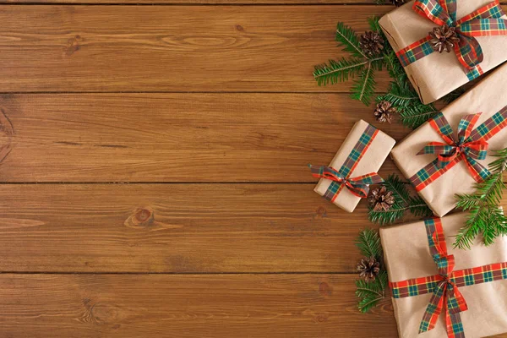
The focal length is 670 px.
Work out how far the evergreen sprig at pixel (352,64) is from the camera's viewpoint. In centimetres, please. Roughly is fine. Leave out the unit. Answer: 112
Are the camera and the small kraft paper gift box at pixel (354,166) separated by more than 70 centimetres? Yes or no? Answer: yes
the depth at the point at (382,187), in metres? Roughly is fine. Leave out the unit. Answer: 1.11
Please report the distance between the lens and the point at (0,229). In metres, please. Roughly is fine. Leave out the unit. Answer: 1.14
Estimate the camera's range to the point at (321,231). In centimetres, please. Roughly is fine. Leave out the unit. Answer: 113
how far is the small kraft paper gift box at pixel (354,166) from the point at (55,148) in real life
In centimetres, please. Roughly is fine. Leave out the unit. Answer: 50
